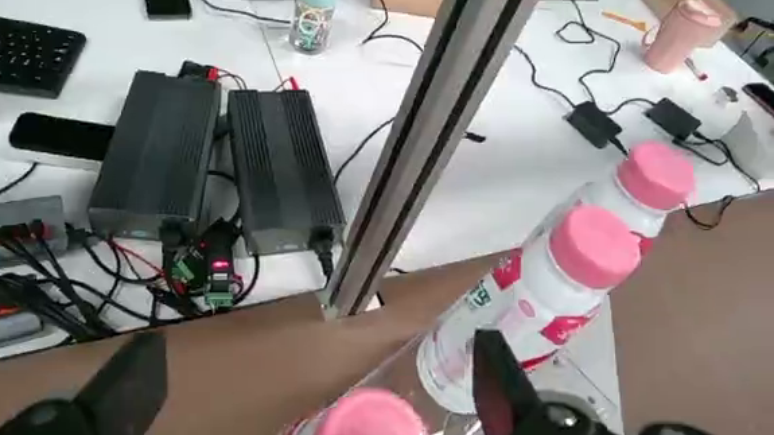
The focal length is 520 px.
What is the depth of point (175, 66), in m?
0.85
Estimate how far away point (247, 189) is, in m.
0.66
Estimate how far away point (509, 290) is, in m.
0.29
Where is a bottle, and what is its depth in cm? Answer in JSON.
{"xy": [544, 294], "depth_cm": 27.0}
